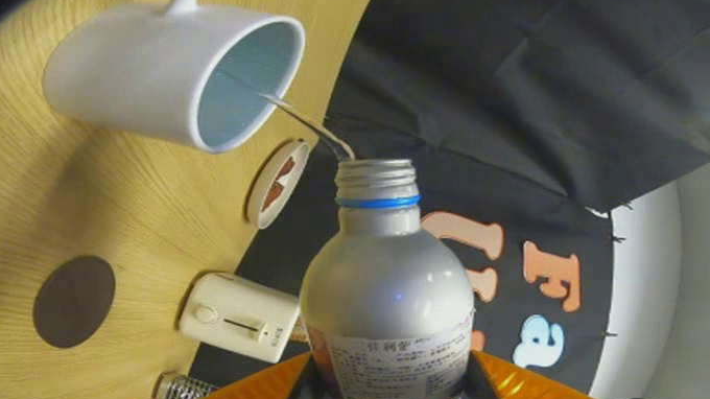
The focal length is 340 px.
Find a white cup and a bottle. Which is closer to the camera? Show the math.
White cup: at (164, 68), depth ≈ 7.1 cm
Bottle: at (387, 292), depth ≈ 10.1 cm
Depths: 7.1 < 10.1
Closer to the camera: white cup
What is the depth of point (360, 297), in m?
0.10
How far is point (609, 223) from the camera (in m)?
1.18
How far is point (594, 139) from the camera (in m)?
0.82
